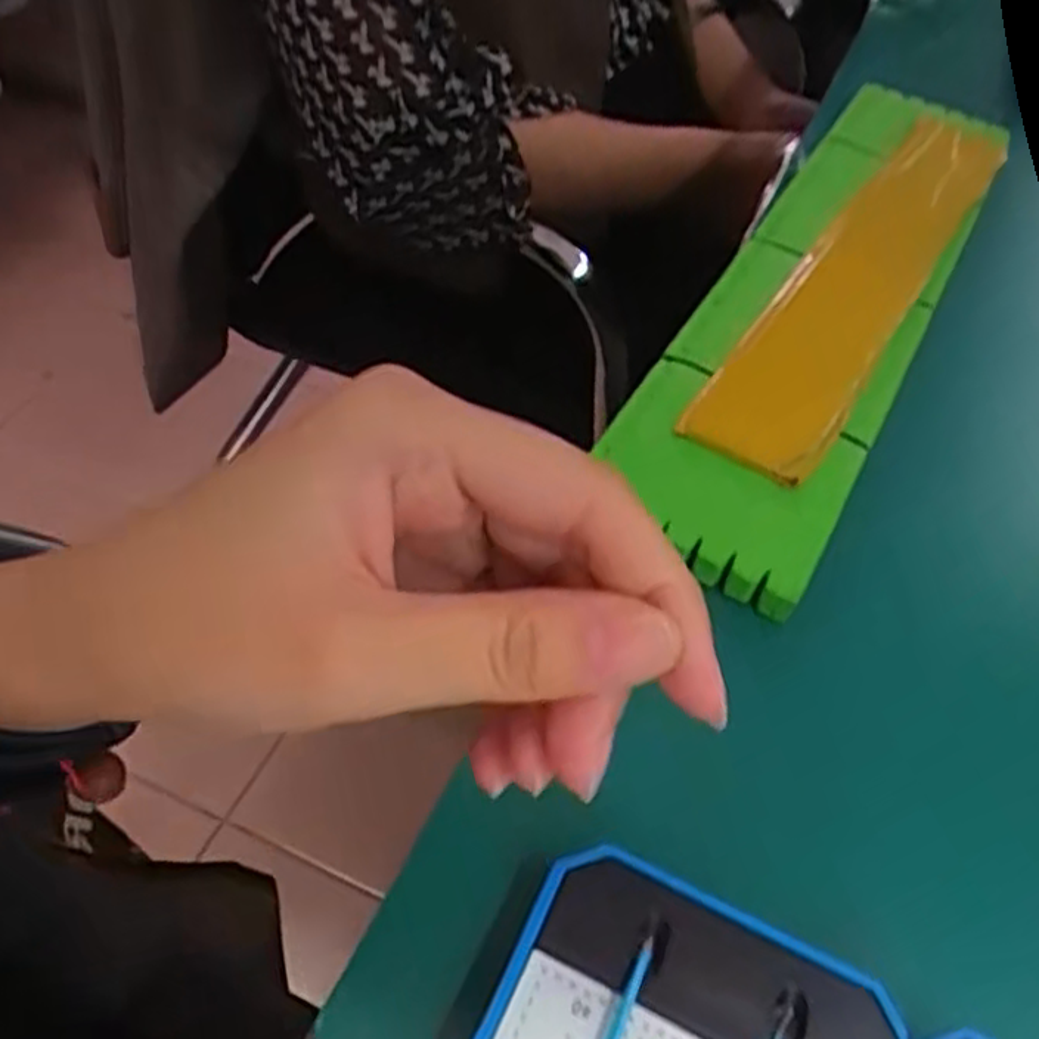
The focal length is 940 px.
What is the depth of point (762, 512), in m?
0.382
